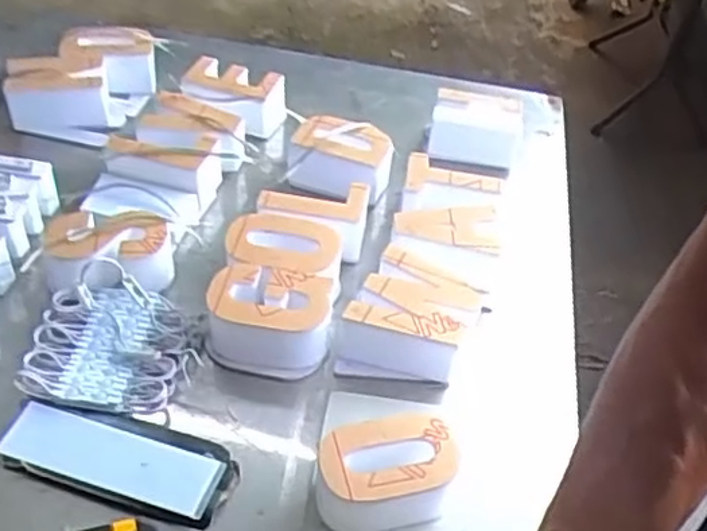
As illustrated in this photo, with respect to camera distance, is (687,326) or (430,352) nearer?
(687,326)

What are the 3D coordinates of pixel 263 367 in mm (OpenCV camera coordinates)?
(-63, 71, 584)

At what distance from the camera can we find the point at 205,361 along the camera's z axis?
0.587 meters

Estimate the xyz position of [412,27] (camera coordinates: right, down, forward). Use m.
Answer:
(0.177, -0.709, 2.458)

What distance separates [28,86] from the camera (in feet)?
2.403

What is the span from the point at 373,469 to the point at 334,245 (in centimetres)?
19.2

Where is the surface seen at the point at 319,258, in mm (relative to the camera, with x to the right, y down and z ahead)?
(-24, -5, 607)

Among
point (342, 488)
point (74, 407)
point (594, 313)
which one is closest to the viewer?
point (342, 488)

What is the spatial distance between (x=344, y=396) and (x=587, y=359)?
1.147 metres

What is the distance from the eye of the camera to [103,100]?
29.70 inches

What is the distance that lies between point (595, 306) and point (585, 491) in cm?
138.9

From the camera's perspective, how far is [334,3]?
252.9cm

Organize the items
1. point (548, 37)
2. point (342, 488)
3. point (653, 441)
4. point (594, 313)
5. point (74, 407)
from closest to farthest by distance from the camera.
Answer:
point (653, 441)
point (342, 488)
point (74, 407)
point (594, 313)
point (548, 37)

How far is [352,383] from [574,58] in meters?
2.225

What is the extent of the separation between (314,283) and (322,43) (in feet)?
6.277

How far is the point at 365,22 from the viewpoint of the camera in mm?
2483

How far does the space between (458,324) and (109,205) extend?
29.9cm

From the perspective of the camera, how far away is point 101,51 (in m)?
0.780

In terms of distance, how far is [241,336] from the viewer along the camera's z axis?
23.23 inches

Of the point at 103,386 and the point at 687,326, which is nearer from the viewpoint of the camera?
the point at 687,326

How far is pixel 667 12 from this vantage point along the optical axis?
2307 millimetres

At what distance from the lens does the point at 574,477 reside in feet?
1.223

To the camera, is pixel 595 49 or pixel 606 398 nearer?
pixel 606 398
